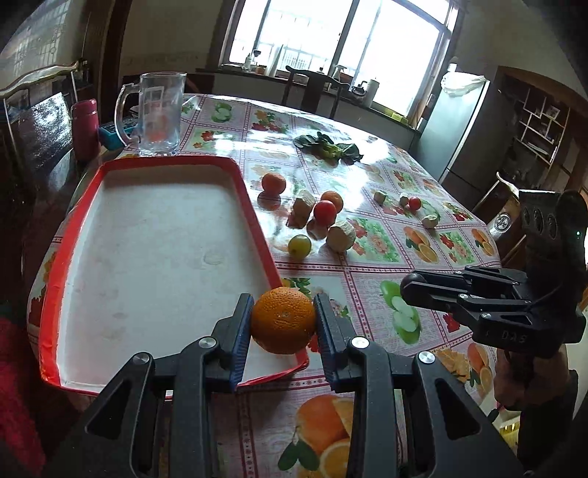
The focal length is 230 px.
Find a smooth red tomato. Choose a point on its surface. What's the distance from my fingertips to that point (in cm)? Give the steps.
Where the fingertips would meet: pixel (282, 300), depth ≈ 13.1 cm
Smooth red tomato: pixel (325, 211), depth ≈ 29.8 cm
Ahead = object depth − fingertip depth = 29.8 − 13.1 = 16.7 cm
Right of the fingertips ≈ 5.8 cm
Down from the fingertips ≈ -7.5 cm
Total distance = √(ahead² + right² + down²) = √(16.7² + 5.8² + (-7.5)²) = 19.2 cm
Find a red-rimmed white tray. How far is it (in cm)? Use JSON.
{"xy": [164, 243], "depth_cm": 21.5}
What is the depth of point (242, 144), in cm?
44.0
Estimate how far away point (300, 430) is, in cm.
12.5
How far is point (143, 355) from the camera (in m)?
0.07
